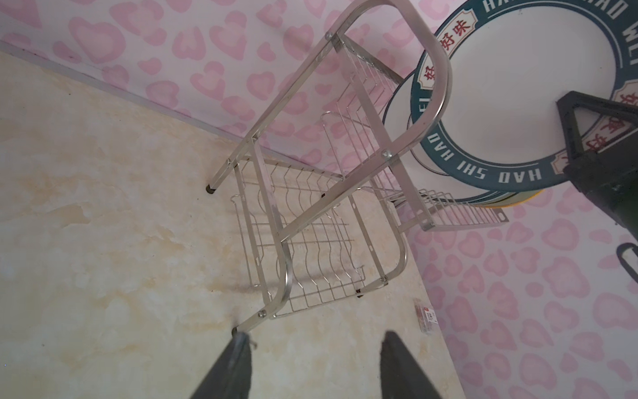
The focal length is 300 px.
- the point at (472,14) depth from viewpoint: 29 cm.
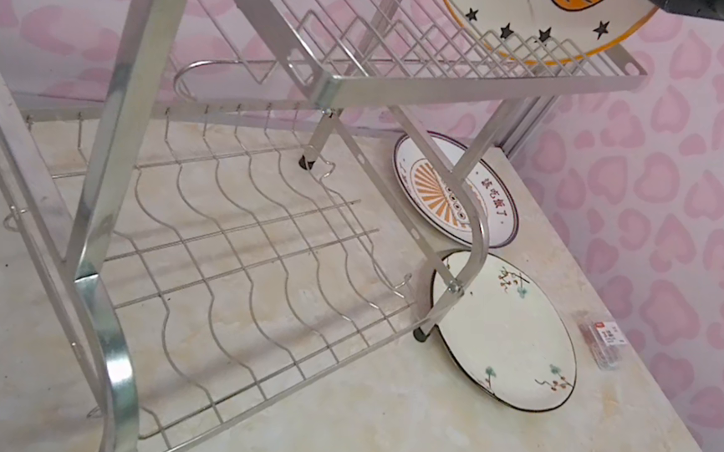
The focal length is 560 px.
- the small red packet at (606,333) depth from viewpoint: 70 cm.
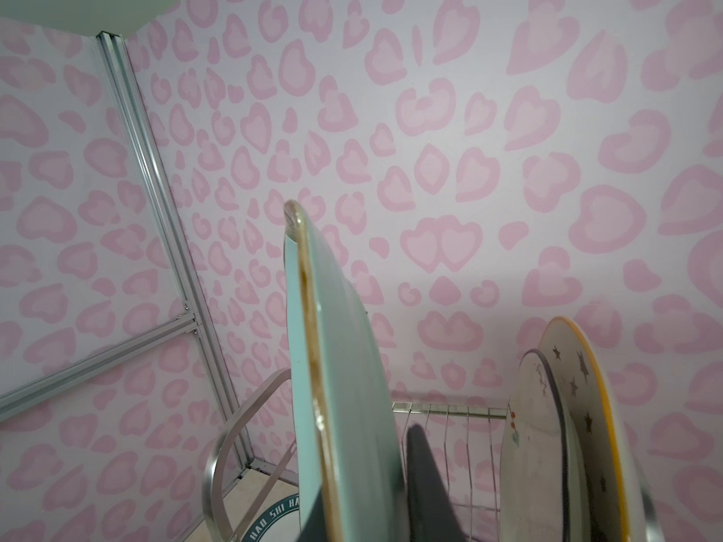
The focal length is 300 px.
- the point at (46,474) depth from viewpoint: 55 cm.
